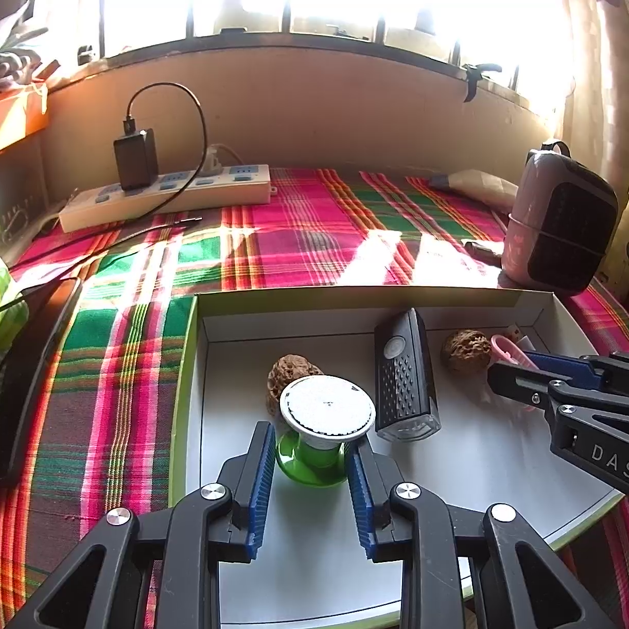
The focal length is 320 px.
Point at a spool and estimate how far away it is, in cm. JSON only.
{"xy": [327, 412], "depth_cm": 10.8}
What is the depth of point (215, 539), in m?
0.063
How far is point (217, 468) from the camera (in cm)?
12.6
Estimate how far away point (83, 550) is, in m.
0.048
